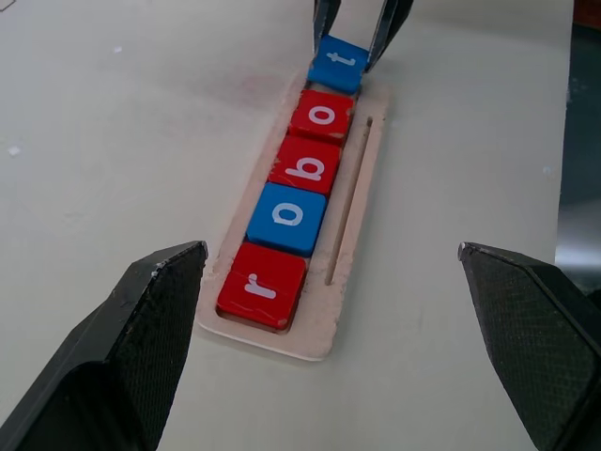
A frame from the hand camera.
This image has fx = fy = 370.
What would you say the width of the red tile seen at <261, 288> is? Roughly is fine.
About 31 millimeters
